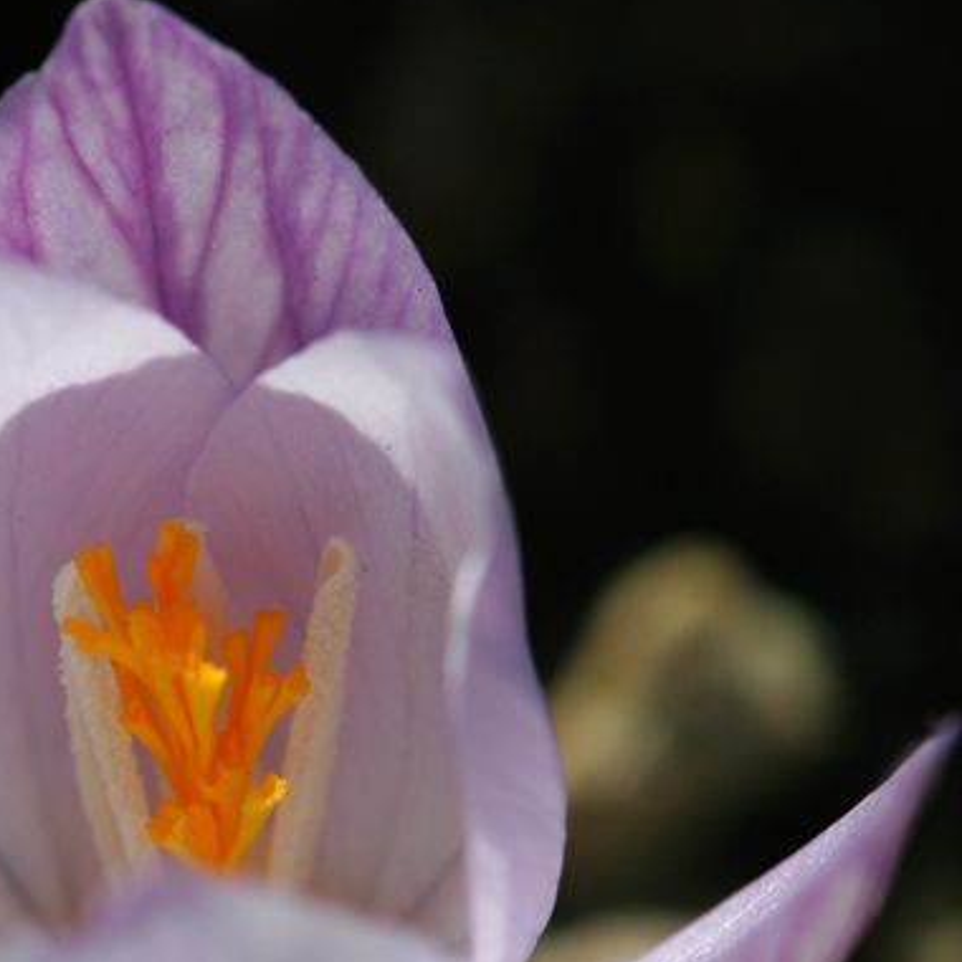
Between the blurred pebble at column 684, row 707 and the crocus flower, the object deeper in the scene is the blurred pebble.
